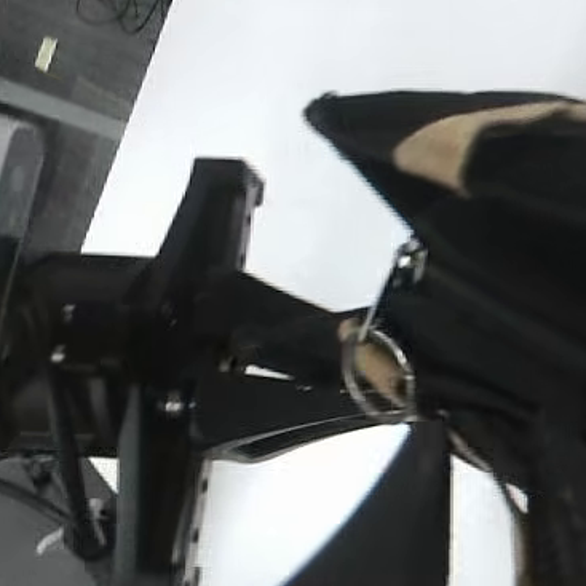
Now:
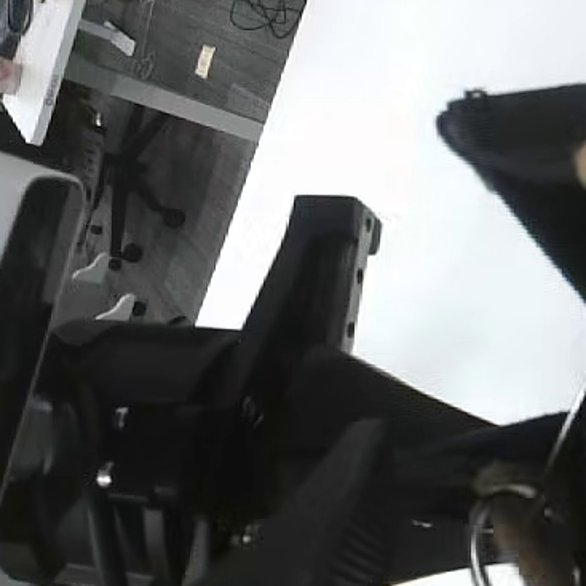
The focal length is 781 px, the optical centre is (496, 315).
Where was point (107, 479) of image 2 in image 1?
[60, 357]
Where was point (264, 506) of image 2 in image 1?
[181, 379]
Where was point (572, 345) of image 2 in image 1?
hidden
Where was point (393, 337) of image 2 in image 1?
hidden
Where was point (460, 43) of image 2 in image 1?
[321, 47]
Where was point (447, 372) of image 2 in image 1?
hidden
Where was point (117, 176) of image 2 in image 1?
out of view
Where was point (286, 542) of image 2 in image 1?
on the gripper
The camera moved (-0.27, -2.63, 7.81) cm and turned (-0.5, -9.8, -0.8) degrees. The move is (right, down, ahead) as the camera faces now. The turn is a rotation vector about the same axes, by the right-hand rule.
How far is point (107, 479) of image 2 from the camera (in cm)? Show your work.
In image 1: (60, 357)
Lens distortion: small
Without the rotation = (60, 357) rotated by (0.5, 9.8, 0.8) degrees = (221, 343)
Disparity in y = 343 - 479 = -136 px
Pixels from centre = 343 - 315 = 28 px
Depth = (focal length * move down - pixels from centre * move ahead) / disparity = (781 * (-2.63) - 28 * 7.81) / (-136) = (-2054.03 - 218.68) / (-136) = -2272.71 / (-136) = 16.7 cm
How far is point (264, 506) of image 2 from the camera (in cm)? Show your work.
In image 1: (181, 379)
Lens distortion: small
Without the rotation = (181, 379) rotated by (0.5, 9.8, 0.8) degrees = (327, 366)
Disparity in y = 366 - 506 = -140 px
Pixels from centre = 366 - 315 = 51 px
Depth = (focal length * move down - pixels from centre * move ahead) / disparity = (781 * (-2.63) - 51 * 7.81) / (-140) = (-2054.03 - 398.31) / (-140) = -2452.34 / (-140) = 17.5 cm
